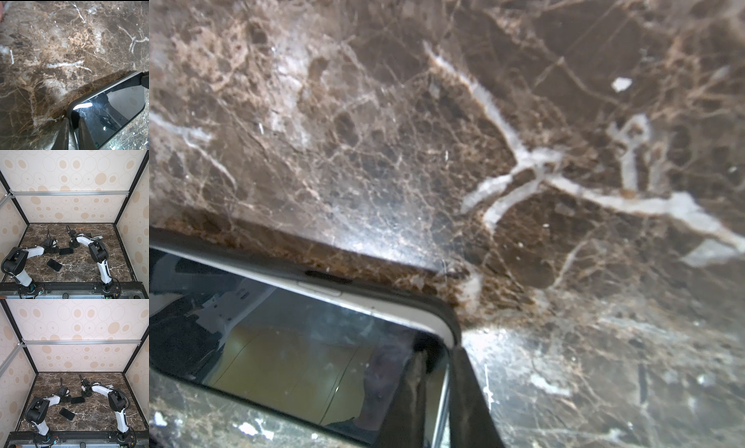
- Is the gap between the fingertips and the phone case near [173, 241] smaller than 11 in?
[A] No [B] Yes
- [B]
